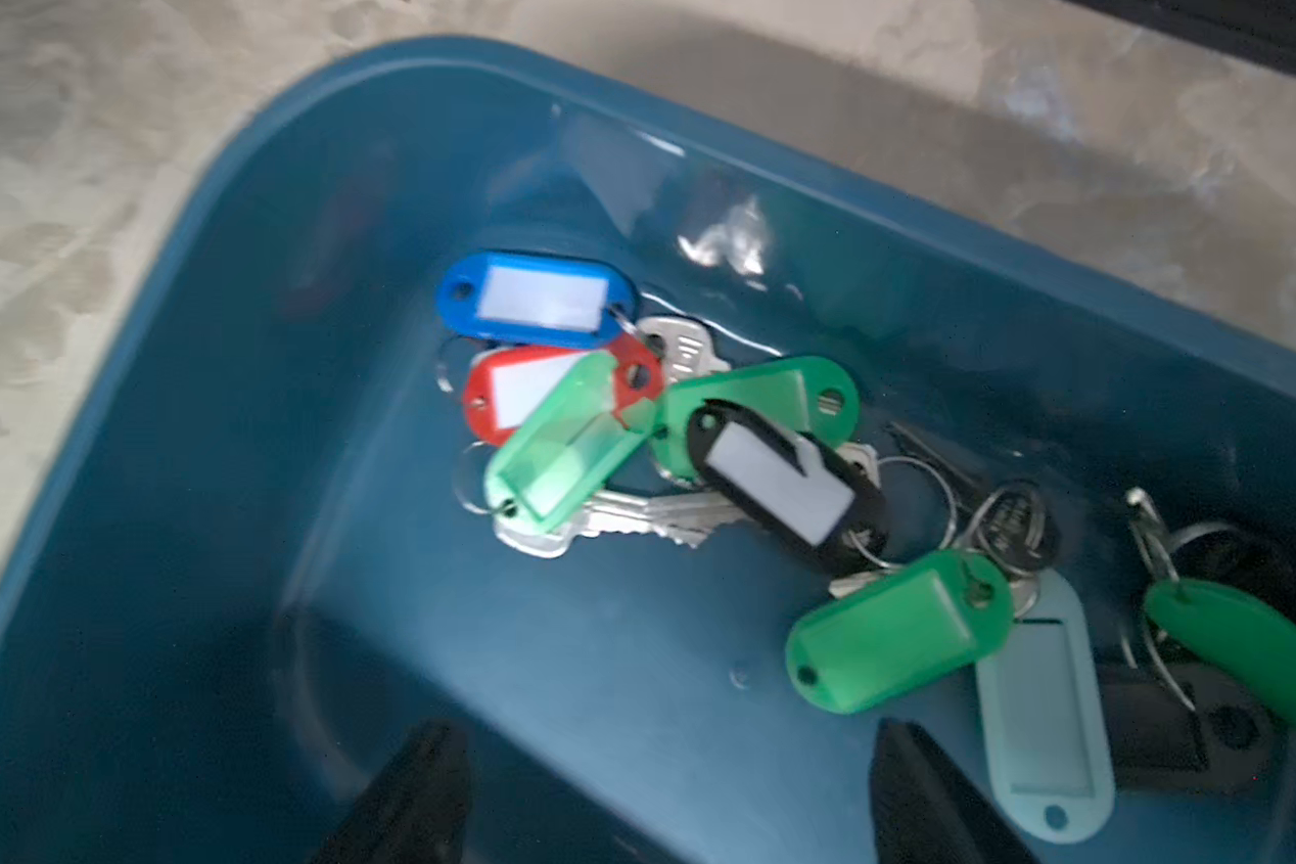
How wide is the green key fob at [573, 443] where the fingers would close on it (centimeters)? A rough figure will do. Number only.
2
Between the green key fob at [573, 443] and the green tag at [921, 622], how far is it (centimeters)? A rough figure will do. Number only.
8
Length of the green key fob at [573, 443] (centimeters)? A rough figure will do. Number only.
4
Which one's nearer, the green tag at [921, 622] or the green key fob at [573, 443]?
green tag
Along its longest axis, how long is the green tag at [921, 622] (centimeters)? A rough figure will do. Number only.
5
